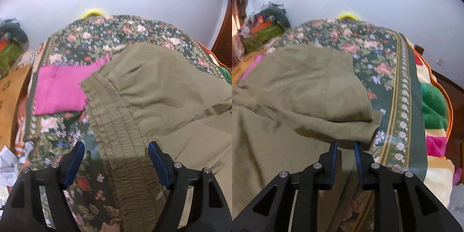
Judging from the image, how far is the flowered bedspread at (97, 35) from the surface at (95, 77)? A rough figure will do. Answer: approximately 339 mm
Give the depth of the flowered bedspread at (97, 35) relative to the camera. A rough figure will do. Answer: approximately 390 mm
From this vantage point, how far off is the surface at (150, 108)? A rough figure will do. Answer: approximately 157 mm
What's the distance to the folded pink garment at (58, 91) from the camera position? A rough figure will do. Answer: approximately 271 mm
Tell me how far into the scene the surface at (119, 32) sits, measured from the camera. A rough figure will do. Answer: approximately 399 mm
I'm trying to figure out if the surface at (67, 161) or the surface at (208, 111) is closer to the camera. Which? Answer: the surface at (67, 161)
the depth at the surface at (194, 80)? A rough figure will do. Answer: approximately 164 mm
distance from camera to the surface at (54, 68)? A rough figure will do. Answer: approximately 291 mm
